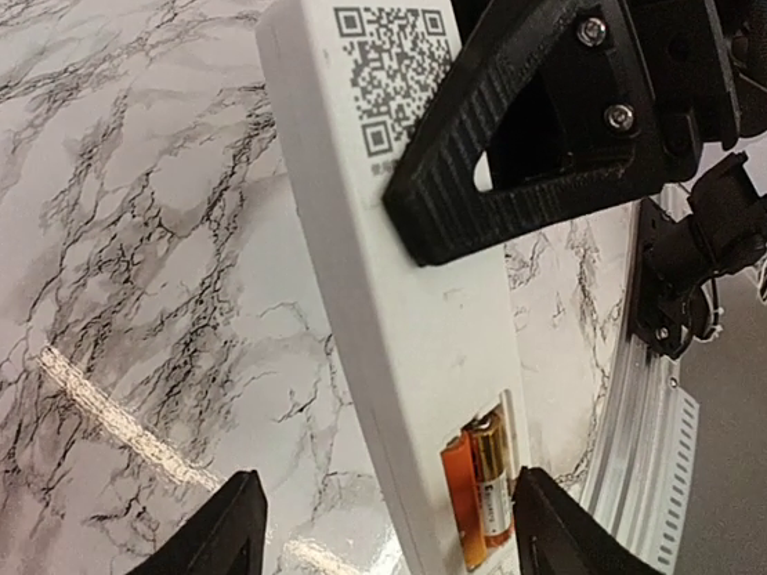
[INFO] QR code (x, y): (384, 64)
